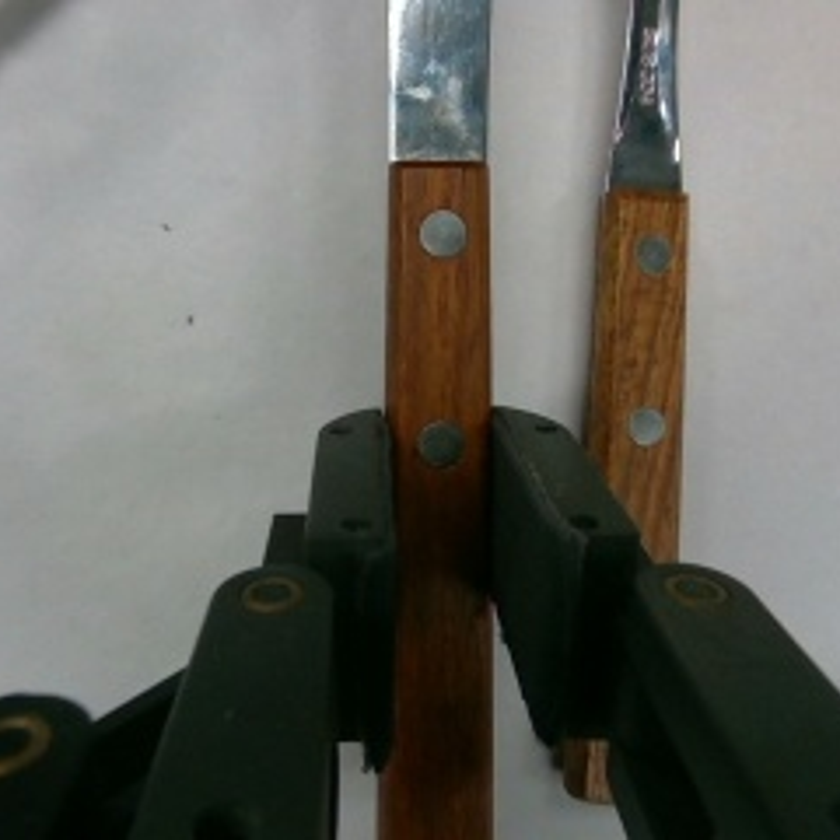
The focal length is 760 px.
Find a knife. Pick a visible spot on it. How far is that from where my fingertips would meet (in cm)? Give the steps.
Where the fingertips would meet: at (438, 471), depth ≈ 11.4 cm
Knife: at (439, 330), depth ≈ 8.6 cm
Ahead = object depth − fingertip depth = 8.6 − 11.4 = -2.8 cm
Right of the fingertips ≈ -0.2 cm
Down from the fingertips ≈ -1.8 cm
Distance = √(ahead² + right² + down²) = √((-2.8)² + (-0.2)² + (-1.8)²) = 3.3 cm
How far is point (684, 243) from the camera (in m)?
0.121
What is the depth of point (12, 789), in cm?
5.0
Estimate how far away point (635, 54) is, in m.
0.123
